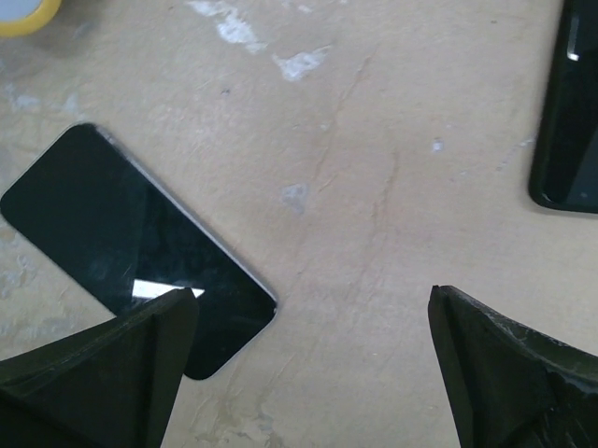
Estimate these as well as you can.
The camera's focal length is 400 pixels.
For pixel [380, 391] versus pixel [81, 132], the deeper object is pixel [380, 391].
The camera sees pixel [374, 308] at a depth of 24.0 centimetres.
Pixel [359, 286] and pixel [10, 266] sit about 19.4 centimetres from each other.
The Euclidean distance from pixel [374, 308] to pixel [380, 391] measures 5.8 centimetres.
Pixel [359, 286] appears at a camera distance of 23.7 centimetres.
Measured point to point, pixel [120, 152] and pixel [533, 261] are 24.3 centimetres apart.
